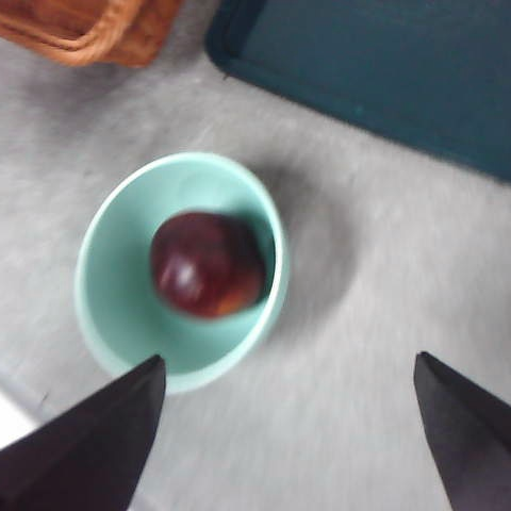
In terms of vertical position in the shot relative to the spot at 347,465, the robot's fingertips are further up.
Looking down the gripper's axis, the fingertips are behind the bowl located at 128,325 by 5 inches.
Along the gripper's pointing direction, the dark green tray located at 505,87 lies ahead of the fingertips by 7 inches.
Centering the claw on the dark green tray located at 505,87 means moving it 5 inches to the right and 2 inches up.
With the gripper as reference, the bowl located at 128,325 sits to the left.
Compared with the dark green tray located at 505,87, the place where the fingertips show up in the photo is lower.
